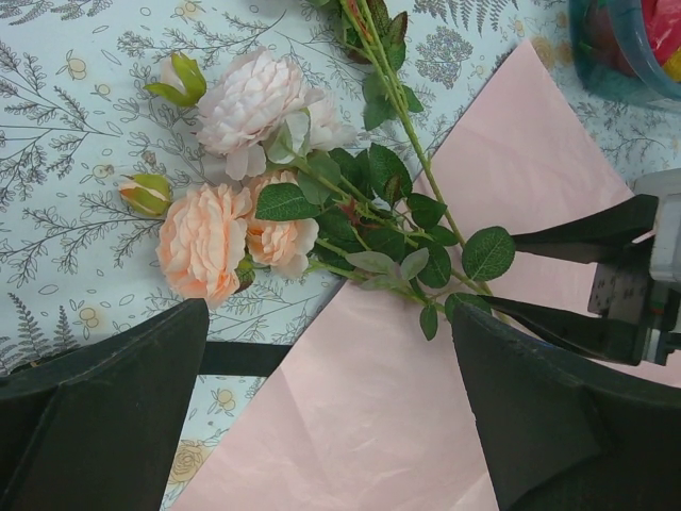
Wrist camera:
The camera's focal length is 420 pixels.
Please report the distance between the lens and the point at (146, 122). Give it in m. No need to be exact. The depth is 0.29m.
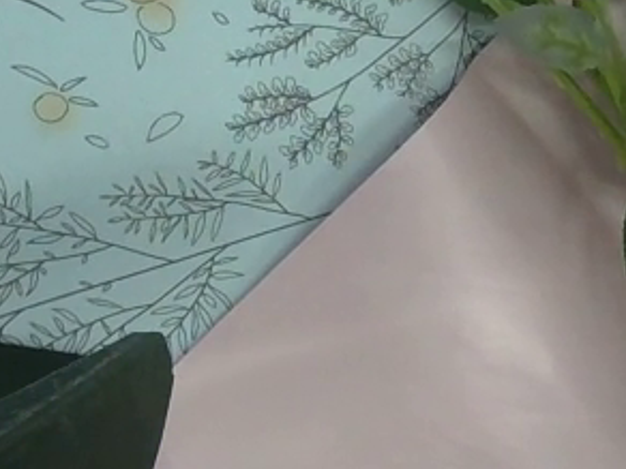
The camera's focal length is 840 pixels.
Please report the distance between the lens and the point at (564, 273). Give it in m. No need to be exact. The depth is 0.26m.
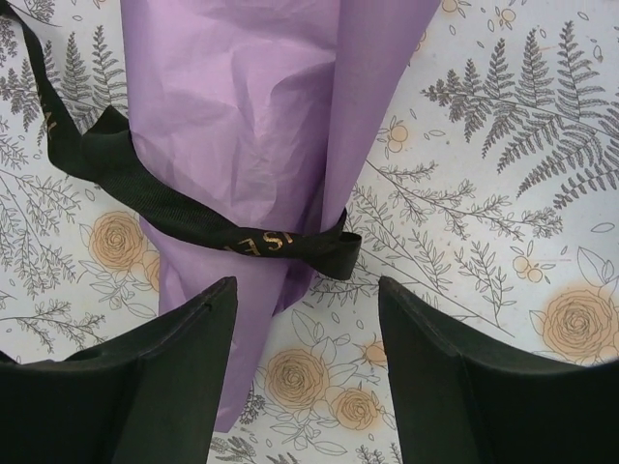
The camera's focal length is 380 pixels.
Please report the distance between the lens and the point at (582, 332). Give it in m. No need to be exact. The depth is 0.22m.
